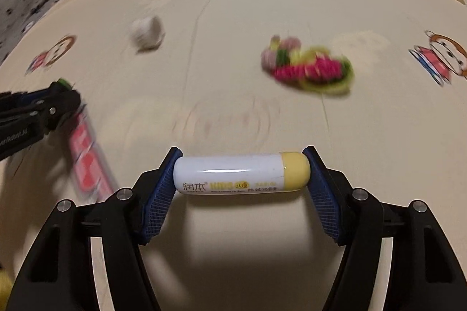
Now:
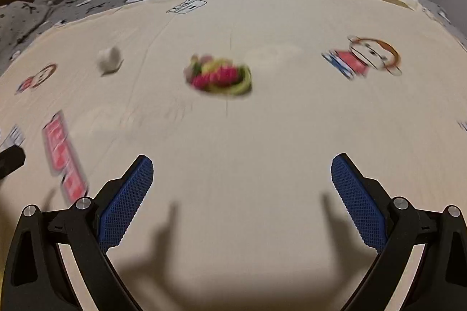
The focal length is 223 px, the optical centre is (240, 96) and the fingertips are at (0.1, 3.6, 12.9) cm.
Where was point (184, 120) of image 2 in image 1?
[272, 129]
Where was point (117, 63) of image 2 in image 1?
[158, 37]
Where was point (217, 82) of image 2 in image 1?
[314, 78]
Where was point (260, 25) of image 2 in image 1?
[334, 4]
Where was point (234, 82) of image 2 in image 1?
[335, 79]
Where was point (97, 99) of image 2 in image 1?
[135, 88]
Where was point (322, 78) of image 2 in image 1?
[417, 80]
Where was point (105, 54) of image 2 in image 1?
[143, 25]
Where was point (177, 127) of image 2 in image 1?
[264, 139]
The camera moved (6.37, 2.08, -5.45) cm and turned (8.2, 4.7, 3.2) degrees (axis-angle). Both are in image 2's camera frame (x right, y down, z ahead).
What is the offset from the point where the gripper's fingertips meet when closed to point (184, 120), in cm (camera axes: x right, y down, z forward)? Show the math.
In image 1: (272, 129)
Lens distortion: small
Corrected for the turn = (272, 129) rotated by (-8.2, -4.7, -3.2) degrees = (257, 161)
Disparity in x = 257 - 184 = 73 px
Pixels from centre = 257 - 240 = 17 px
Depth = (focal length * move right - pixels from centre * move ahead) / disparity = (223 * 6.37 - 17 * (-5.45)) / 73 = (1420.51 - (-92.65)) / 73 = 1513.16 / 73 = 20.7 cm
Right of the camera = (x - centre x) * depth / focal length = (184 - 240) * 20.7 / 223 = -5.2 cm
Down from the camera = (y - centre y) * depth / focal length = (120 - 96) * 20.7 / 223 = 2.2 cm
Offset = (right, down, depth) - fingertips = (-5.2, 2.2, 20.7) - (0.1, 3.6, 12.9) = (-5.3, -1.4, 7.8) cm
Between the fingers? no
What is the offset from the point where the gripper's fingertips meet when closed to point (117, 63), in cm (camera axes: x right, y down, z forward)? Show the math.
In image 1: (158, 37)
Lens distortion: too large to triangulate
Estimated depth ~ 27.6 cm
Right of the camera ~ -17.2 cm
Down from the camera ~ -4.7 cm
Offset = (right, down, depth) - fingertips = (-17.2, -4.7, 27.6) - (0.1, 3.6, 12.9) = (-17.3, -8.3, 14.7) cm
Between the fingers? no
